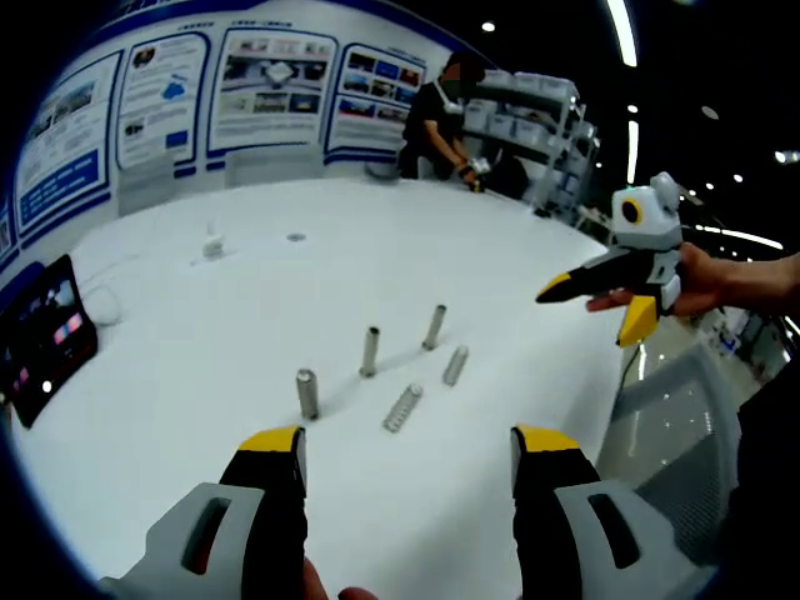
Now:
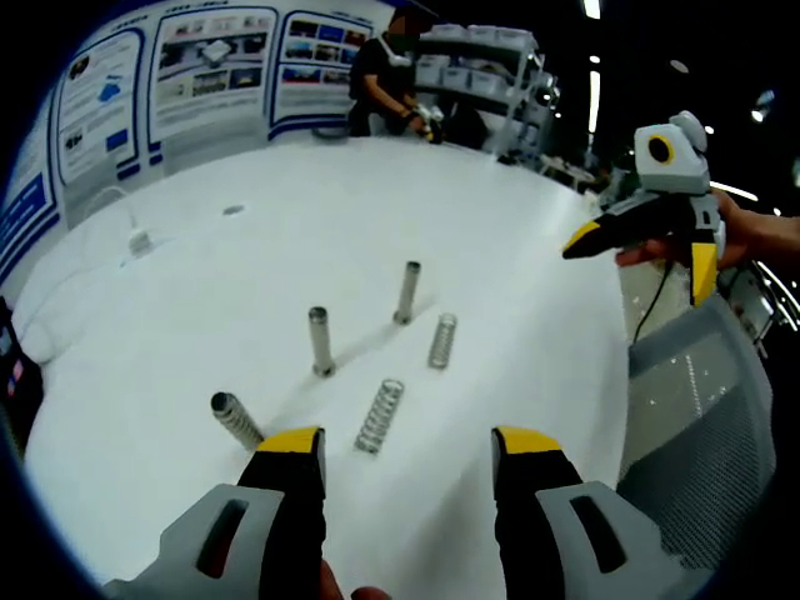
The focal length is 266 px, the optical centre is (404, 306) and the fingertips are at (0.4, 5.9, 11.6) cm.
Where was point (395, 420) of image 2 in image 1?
[412, 415]
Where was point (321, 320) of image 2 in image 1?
[374, 336]
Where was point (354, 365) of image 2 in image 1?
[388, 373]
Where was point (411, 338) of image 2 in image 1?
[433, 360]
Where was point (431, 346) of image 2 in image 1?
[446, 368]
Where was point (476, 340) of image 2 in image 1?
[483, 367]
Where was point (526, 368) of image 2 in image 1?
[517, 393]
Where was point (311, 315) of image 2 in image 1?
[367, 332]
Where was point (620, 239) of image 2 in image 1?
[591, 288]
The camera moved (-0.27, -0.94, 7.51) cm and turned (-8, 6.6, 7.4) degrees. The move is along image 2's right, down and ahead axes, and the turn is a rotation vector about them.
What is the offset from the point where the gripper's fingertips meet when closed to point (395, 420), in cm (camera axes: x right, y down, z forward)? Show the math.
Same point in image 1: (412, 415)
Lens distortion: small
With the camera's turn undone = (412, 415) rotated by (8, -6.6, -7.4) degrees = (393, 374)
Disparity in y = 374 - 420 = -46 px
Pixels from centre = 374 - 306 = 68 px
Depth = (focal length * move down - pixels from centre * move ahead) / disparity = (266 * (-0.94) - 68 * 7.51) / (-46) = (-250.04 - 510.68) / (-46) = -760.72 / (-46) = 16.5 cm
Right of the camera ≈ -0.6 cm
Down from the camera ≈ 7.6 cm
From the fingertips = (right, down, depth) - fingertips = (-0.6, 7.6, 16.5) - (0.4, 5.9, 11.6) = (-1.0, 1.7, 4.9) cm
Between the fingers? no
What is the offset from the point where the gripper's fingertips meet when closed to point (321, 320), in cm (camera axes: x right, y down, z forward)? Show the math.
Same point in image 1: (374, 336)
Lens distortion: too large to triangulate
Depth ≈ 14.5 cm
Right of the camera ≈ -4.7 cm
Down from the camera ≈ 0.8 cm
From the fingertips = (right, down, depth) - fingertips = (-4.7, 0.8, 14.5) - (0.4, 5.9, 11.6) = (-5.1, -5.1, 2.9) cm
Between the fingers? no
